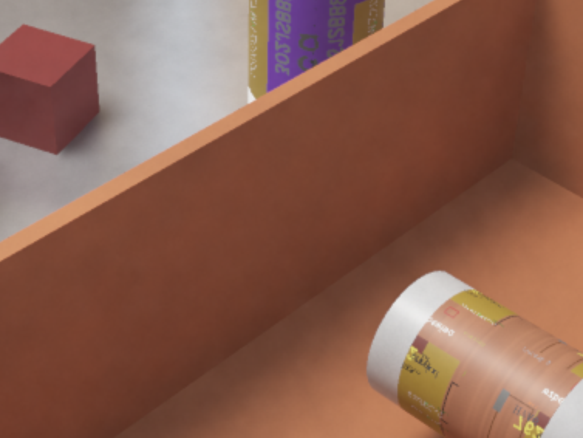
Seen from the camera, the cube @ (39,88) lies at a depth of 0.69 metres.
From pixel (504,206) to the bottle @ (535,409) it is 0.21 metres.
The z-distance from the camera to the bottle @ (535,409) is 0.49 metres.
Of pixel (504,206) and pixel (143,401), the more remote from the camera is pixel (504,206).
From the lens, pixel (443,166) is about 0.67 metres away.
